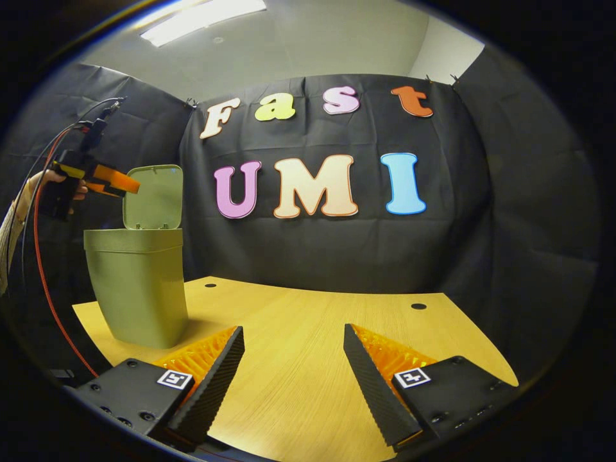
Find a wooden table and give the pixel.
(301, 321)
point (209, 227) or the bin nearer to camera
The bin
